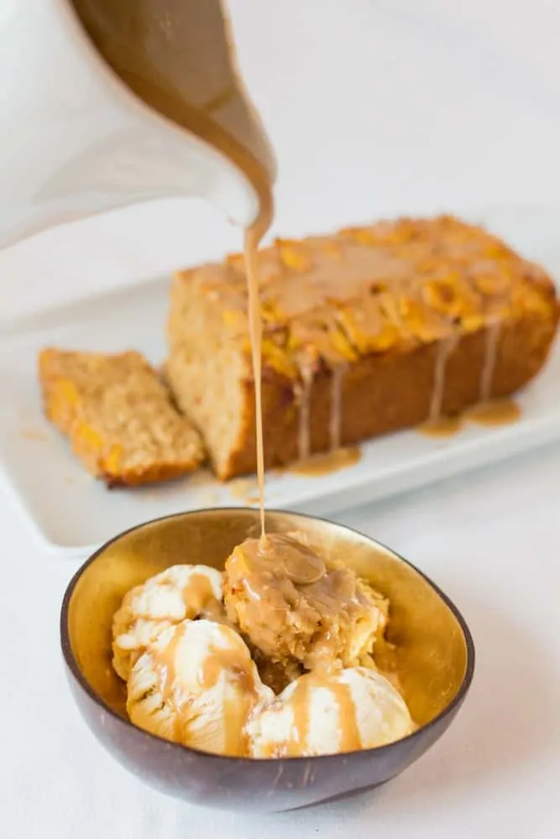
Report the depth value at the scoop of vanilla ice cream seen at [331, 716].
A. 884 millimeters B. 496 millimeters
B
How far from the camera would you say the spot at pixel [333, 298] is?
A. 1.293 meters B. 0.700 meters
B
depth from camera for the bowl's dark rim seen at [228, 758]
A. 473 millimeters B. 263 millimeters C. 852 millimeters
A
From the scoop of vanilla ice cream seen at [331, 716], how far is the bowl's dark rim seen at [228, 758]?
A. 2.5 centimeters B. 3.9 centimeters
B
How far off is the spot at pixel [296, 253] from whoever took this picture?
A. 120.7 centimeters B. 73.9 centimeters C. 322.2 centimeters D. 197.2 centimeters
B
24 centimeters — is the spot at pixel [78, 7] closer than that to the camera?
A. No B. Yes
A
